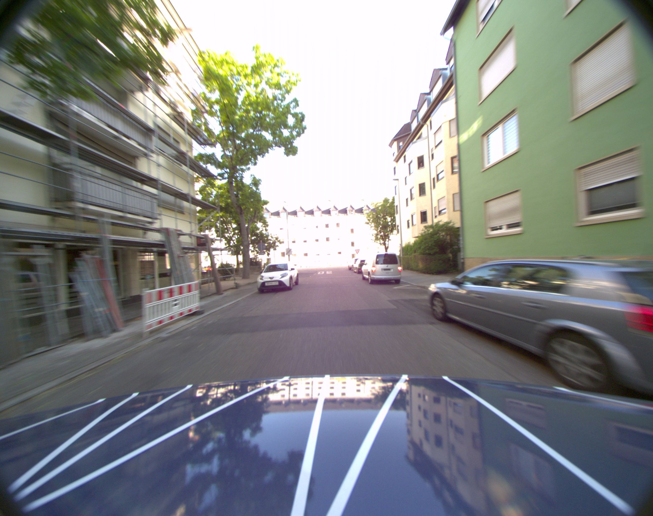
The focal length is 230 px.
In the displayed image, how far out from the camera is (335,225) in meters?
53.3

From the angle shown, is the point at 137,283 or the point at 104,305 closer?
the point at 104,305

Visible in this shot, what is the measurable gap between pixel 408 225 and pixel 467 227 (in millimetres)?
17603

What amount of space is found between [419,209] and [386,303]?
1766 cm

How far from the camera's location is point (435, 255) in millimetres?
16346

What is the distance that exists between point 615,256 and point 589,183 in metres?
2.03

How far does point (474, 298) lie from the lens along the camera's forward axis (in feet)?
13.4

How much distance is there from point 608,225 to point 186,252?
16062 mm

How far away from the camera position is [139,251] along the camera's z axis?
975 cm

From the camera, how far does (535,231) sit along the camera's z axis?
7.75 m

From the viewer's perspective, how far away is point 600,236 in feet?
19.4

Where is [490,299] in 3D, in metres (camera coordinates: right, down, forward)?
(2.63, 0.63, 3.72)

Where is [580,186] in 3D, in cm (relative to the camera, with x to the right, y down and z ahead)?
(700, -206, 636)

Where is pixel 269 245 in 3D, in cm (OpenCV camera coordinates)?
(-739, -187, 2892)

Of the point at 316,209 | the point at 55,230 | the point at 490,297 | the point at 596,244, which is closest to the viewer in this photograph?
the point at 490,297

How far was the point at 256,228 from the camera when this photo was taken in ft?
81.7

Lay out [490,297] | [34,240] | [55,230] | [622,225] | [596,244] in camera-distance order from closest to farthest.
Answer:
[490,297], [34,240], [622,225], [596,244], [55,230]

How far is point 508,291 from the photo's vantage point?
11.7 feet

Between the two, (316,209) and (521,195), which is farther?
(316,209)

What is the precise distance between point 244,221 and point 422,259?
39.8 ft

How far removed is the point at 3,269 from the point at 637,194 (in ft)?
43.6

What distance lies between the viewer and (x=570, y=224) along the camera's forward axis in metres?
6.60

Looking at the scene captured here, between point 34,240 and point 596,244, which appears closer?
point 34,240
